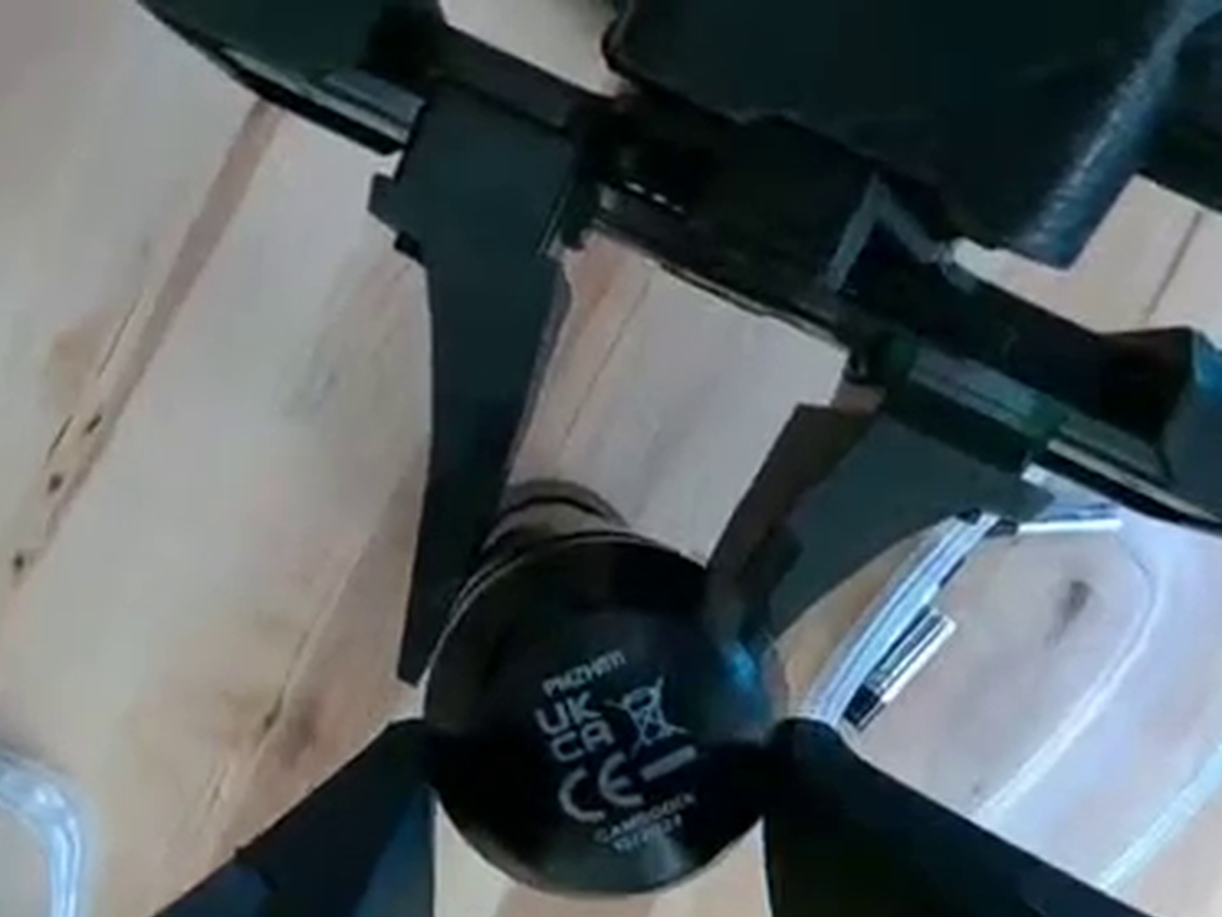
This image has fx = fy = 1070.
Prompt: will need to grip the round printed end cap, how wide is it
Response: 36 mm

Prompt: Guess how far the round printed end cap is from the lens.
Response: 100 mm

